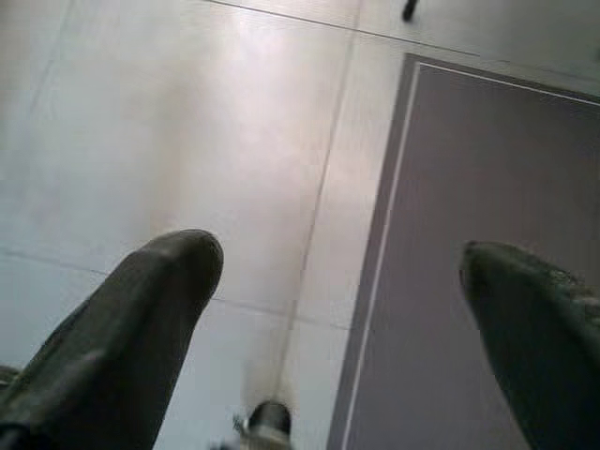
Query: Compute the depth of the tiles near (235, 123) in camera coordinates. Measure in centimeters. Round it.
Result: 73 cm
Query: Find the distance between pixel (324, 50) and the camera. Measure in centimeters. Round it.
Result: 77 cm
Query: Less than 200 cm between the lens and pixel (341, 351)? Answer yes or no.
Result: yes
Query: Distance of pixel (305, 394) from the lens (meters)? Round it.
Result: 0.64 m
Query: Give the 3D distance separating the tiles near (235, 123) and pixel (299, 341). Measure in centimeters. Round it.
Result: 42 cm
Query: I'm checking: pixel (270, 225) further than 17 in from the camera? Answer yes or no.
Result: yes
